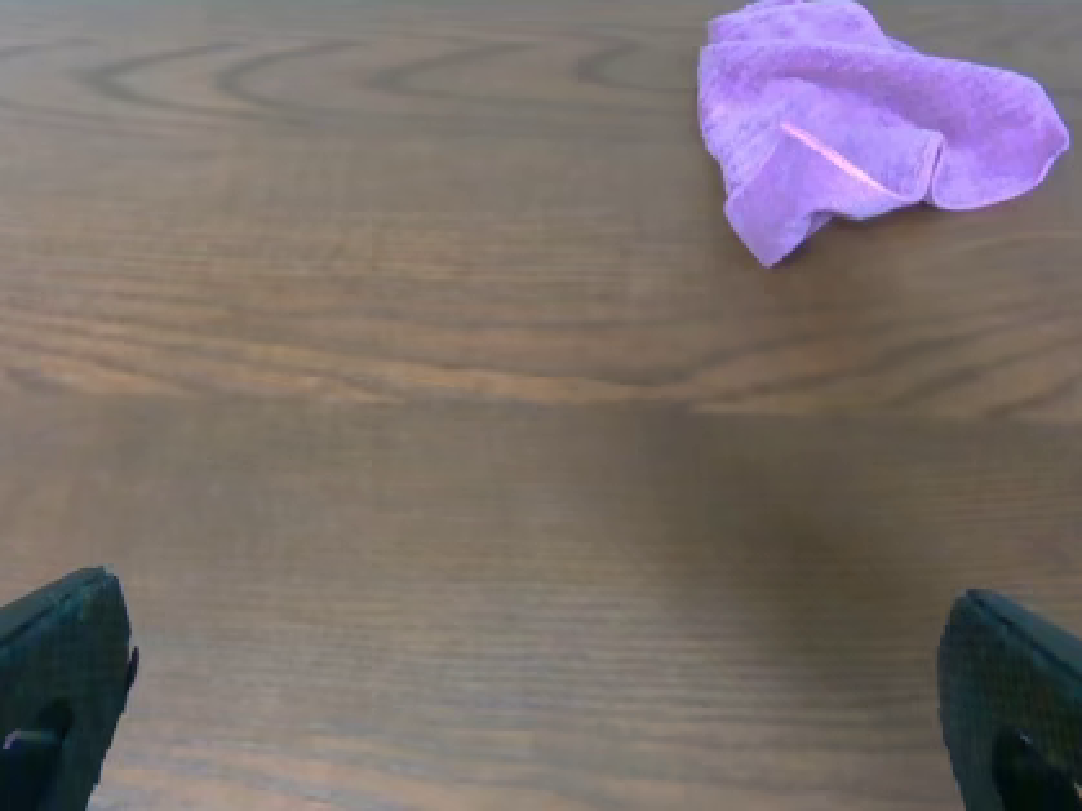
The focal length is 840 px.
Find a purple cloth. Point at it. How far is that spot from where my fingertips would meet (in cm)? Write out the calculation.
Where the fingertips would meet: at (527, 650), depth ≈ 9.5 cm
Purple cloth: at (861, 127), depth ≈ 47.1 cm
Ahead = object depth - fingertip depth = 47.1 - 9.5 = 37.6 cm
Right of the fingertips ≈ 18.7 cm
Down from the fingertips ≈ -15.6 cm
Straight-line distance = √(ahead² + right² + down²) = √(37.6² + 18.7² + (-15.6)²) = 44.8 cm
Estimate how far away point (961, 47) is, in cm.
56.2
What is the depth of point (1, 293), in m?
0.459
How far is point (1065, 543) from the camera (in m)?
0.365
